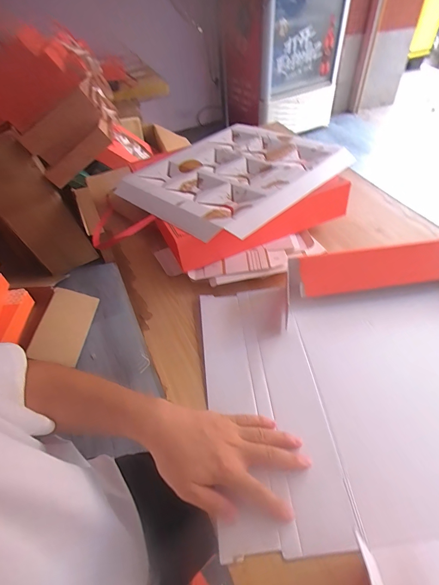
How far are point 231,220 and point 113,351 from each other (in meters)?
1.048

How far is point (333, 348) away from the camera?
50.0 centimetres

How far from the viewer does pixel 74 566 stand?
13.14 inches

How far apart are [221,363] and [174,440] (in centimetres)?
15.2

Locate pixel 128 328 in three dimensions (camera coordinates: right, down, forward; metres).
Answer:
(-0.404, 0.160, 1.479)

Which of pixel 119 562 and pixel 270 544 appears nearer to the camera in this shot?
pixel 270 544

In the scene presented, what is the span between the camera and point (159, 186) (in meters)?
0.667

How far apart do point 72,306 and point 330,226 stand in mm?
1124

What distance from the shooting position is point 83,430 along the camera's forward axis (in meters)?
0.425

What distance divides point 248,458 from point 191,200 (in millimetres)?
429

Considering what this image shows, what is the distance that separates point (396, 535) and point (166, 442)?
0.257 m

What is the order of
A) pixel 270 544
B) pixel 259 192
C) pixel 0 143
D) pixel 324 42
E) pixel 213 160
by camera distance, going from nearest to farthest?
pixel 270 544
pixel 259 192
pixel 213 160
pixel 0 143
pixel 324 42

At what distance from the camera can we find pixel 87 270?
167.6cm

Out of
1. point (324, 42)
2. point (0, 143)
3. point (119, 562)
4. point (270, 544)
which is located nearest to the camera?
point (270, 544)

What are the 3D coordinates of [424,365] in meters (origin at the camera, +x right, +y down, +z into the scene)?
(0.288, 0.102, 0.469)

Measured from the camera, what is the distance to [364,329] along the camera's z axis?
506mm

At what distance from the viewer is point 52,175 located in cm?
125.4

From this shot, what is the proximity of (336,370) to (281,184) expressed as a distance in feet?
1.097

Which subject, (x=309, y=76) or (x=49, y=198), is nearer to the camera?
(x=49, y=198)

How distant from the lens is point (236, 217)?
546 millimetres

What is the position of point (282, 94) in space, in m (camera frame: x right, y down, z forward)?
(0.389, -1.225, 2.067)

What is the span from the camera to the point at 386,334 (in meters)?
0.499

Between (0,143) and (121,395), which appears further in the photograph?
(0,143)
